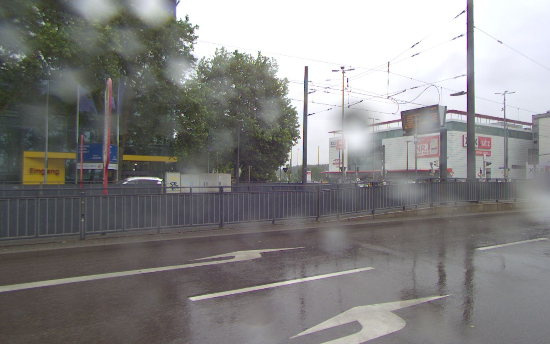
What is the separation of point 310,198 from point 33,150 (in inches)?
1980

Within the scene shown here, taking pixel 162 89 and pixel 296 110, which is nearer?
pixel 162 89

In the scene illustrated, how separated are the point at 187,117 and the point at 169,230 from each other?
3352 cm

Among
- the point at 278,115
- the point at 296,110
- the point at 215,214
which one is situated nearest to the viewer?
the point at 215,214

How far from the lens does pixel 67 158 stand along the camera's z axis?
165ft

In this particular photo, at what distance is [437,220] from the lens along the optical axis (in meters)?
11.1

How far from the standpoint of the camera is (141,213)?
24.1 ft

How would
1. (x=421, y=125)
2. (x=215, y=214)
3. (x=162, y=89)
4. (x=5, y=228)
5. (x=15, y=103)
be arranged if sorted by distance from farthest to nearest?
(x=162, y=89)
(x=15, y=103)
(x=421, y=125)
(x=215, y=214)
(x=5, y=228)

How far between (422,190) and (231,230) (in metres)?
7.46

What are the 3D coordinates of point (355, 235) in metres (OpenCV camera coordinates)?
(2.38, 1.81, 10.43)

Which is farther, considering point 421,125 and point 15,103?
point 15,103

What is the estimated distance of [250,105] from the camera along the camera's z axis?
41.4 m

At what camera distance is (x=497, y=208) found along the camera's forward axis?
45.1ft

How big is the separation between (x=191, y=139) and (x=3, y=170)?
93.6ft

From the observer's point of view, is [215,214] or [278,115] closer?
[215,214]

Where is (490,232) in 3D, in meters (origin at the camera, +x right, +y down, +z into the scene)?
(8.78, 2.39, 14.30)

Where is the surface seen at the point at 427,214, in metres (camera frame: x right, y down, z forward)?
(4.88, 1.33, 11.25)

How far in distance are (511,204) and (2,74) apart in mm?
34576

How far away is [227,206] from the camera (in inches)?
329

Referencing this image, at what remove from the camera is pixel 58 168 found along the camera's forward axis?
162ft

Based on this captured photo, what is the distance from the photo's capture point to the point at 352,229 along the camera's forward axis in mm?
9145

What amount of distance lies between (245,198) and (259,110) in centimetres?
3393

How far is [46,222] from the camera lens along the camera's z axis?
21.2 ft
